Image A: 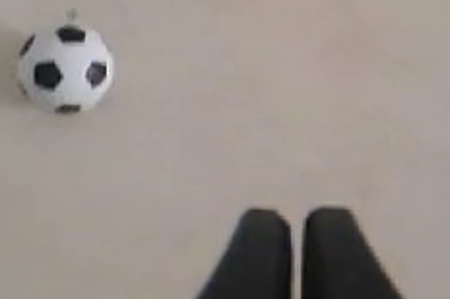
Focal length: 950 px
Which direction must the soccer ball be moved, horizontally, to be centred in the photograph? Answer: right
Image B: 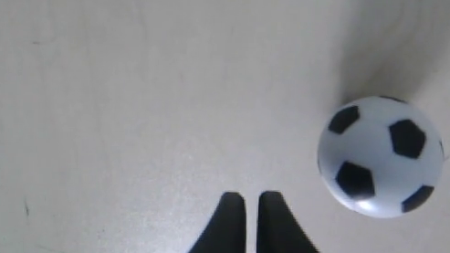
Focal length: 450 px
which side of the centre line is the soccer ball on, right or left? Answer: right
